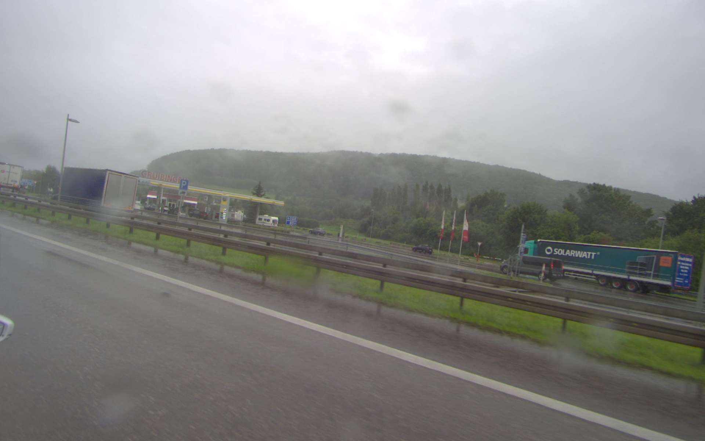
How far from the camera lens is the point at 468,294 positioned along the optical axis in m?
7.63

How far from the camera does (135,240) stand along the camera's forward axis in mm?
13680

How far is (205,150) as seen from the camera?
21.5m

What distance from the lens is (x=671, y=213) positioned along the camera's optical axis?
7381 cm

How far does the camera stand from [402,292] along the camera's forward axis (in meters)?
10.4

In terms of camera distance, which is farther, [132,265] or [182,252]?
[182,252]

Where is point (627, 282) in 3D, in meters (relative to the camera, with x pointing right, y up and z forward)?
(26.12, -4.76, 34.61)

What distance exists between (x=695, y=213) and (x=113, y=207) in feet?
314

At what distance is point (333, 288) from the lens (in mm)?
8953

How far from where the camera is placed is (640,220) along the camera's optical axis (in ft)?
256

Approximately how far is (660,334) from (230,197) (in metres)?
69.5

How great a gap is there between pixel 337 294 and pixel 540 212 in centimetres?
7947

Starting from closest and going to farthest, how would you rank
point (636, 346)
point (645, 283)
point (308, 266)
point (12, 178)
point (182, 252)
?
point (636, 346)
point (308, 266)
point (182, 252)
point (645, 283)
point (12, 178)

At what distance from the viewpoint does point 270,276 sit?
10.0 meters

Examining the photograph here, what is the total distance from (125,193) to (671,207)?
9457 centimetres

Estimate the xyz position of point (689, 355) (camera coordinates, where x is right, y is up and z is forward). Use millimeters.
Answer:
(6542, -2339, 7073)

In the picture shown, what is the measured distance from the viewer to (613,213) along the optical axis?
259 ft

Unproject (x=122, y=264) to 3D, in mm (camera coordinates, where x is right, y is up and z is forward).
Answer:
(-5540, -772, 8686)

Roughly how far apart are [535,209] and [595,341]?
77.6 m

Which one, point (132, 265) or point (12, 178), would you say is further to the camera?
point (12, 178)

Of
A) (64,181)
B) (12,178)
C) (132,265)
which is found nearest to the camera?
(132,265)

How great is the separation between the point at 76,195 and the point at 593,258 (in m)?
49.5

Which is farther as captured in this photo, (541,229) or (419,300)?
(541,229)
